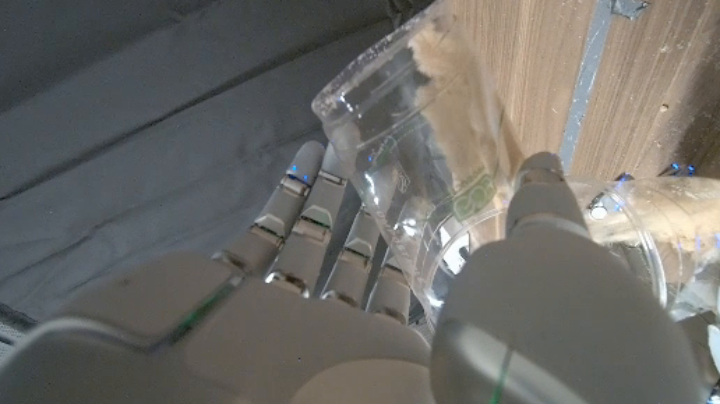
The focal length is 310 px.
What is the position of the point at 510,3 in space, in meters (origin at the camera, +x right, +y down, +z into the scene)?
(0.178, -0.215, 0.374)

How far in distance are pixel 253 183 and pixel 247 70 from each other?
173 mm

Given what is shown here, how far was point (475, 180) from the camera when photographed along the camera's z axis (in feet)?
0.38

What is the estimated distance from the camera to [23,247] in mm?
490

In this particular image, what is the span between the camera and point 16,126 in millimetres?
413

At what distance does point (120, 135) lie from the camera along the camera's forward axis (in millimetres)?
452

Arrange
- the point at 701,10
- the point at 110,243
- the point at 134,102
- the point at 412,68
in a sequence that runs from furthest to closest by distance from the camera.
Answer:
the point at 110,243 > the point at 134,102 > the point at 701,10 > the point at 412,68

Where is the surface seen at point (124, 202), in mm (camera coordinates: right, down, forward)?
(-363, 3, 501)

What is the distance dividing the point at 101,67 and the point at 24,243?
11.47 inches

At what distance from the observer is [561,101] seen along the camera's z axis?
0.35m

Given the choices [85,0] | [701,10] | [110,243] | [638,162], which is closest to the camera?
[701,10]

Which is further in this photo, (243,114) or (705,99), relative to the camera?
(243,114)

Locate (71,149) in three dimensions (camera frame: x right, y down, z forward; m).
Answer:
(-0.387, -0.063, 0.443)

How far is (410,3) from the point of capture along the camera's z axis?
18.86 inches

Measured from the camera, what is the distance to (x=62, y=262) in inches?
20.47

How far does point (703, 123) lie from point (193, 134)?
0.57 meters

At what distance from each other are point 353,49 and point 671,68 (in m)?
0.37

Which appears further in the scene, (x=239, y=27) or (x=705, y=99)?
(x=239, y=27)

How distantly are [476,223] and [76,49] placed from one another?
49.6 cm

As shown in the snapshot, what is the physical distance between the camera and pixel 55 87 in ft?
1.33

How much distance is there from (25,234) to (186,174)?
23.7 cm

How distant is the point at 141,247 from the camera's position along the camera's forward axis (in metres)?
0.55

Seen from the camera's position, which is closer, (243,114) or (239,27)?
(239,27)
